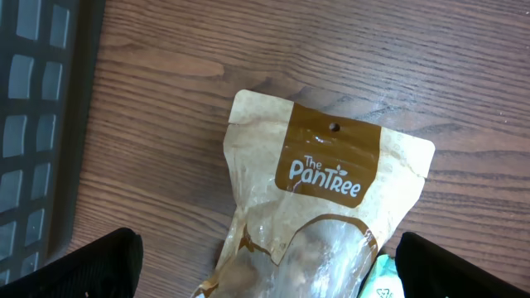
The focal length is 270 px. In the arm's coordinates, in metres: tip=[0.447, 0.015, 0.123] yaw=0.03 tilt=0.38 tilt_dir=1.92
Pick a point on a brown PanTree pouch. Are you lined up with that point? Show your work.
Brown PanTree pouch: at (328, 170)
Spot straight below the gripper: (280, 188)
Gap right in the image ≈ 0.031 m
Gap up in the image ≈ 0.011 m
Image right, in the arm's axes = (cos(yaw), sin(yaw)) = (cos(0.03), sin(0.03)) = (1.000, 0.030)
Image up, in the arm's axes = (-sin(yaw), cos(yaw)) = (-0.030, 1.000)
Move = gap right × image right + gap up × image up = 0.031 × (1.000, 0.030) + 0.011 × (-0.030, 1.000) = (0.031, 0.012) m
Target = tip + move = (0.447, 0.015) + (0.031, 0.012) = (0.478, 0.027) m
Length of the move = √(0.031² + 0.012²) = 0.033 m
Lined up (within 0.02 m)? 0.033 ≥ 0.02, so no
